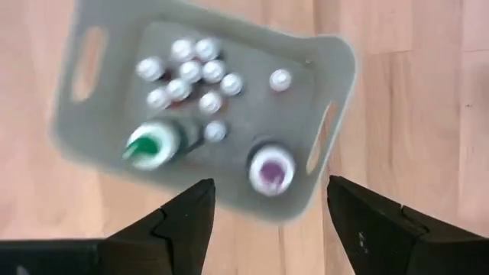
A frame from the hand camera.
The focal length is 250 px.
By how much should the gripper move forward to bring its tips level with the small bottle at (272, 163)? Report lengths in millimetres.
Approx. 47 mm.
